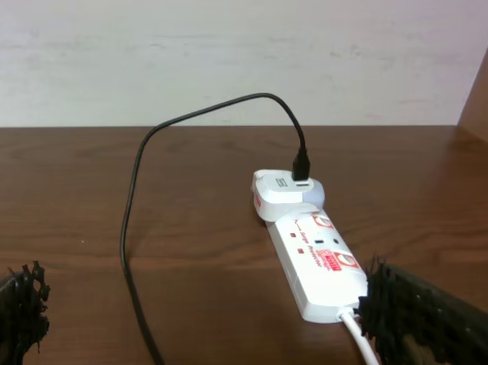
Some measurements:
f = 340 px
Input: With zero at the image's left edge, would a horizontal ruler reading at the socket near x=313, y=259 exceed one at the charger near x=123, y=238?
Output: yes
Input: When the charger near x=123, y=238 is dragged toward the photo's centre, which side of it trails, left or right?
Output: left
